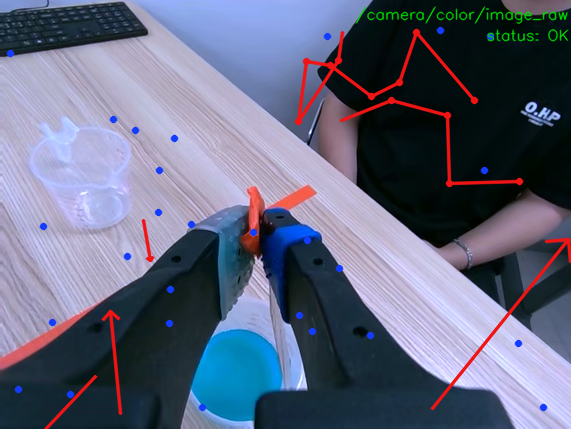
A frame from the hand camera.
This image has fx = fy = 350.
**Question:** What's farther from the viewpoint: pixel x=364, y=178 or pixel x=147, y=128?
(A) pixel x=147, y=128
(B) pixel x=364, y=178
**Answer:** (B)

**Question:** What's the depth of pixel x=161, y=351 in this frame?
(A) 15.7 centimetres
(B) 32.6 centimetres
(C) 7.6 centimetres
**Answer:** (C)

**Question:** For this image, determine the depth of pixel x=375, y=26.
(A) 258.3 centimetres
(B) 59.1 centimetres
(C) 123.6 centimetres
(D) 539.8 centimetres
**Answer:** (B)

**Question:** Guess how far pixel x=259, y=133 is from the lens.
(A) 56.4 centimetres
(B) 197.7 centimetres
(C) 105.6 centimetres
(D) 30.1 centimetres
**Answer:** (A)

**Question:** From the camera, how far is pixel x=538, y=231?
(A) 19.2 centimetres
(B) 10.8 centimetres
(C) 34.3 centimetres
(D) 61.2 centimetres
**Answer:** (D)

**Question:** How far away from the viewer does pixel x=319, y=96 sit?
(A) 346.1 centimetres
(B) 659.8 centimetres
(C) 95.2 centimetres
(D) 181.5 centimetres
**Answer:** (C)

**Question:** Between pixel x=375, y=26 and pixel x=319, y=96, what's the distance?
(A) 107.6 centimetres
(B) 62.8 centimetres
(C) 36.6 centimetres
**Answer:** (C)

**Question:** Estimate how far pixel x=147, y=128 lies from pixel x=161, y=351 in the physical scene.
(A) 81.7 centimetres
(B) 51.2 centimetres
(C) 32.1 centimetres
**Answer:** (B)

